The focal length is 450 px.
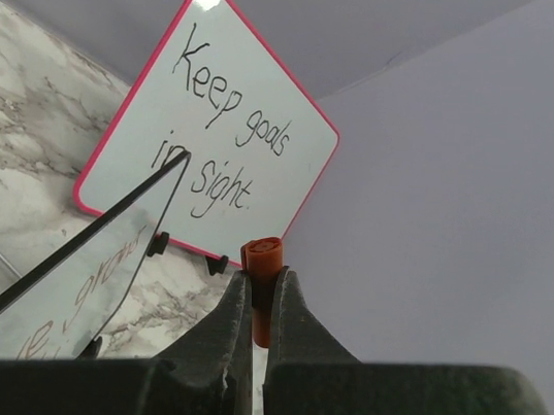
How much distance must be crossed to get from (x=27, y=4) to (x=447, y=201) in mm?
707

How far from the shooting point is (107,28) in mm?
642

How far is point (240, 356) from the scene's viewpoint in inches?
3.12

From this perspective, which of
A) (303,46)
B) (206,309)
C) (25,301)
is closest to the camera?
(25,301)

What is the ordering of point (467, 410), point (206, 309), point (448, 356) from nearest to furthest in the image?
point (467, 410) → point (206, 309) → point (448, 356)

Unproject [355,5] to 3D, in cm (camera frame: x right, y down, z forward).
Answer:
(12.7, -32.7, 72.9)

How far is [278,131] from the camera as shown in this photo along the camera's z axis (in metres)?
0.698

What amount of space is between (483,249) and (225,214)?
0.445 m

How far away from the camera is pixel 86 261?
0.267 m

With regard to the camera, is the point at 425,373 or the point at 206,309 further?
the point at 206,309

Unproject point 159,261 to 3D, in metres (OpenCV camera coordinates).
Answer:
(-0.165, 0.076, 0.631)

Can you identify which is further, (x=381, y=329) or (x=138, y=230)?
(x=381, y=329)

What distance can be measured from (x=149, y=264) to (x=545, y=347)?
62.3 centimetres

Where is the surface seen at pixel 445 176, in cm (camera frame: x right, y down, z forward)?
(30.9, -5.7, 81.5)

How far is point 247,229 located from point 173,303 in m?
0.180

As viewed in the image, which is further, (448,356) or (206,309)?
(448,356)

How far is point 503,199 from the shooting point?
761mm

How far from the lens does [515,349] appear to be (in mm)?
705

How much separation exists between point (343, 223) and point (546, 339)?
39.7 centimetres

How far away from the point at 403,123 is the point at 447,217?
20.6 cm

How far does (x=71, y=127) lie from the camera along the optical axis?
57.2cm

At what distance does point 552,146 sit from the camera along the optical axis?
74.4cm

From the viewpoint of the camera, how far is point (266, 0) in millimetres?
673
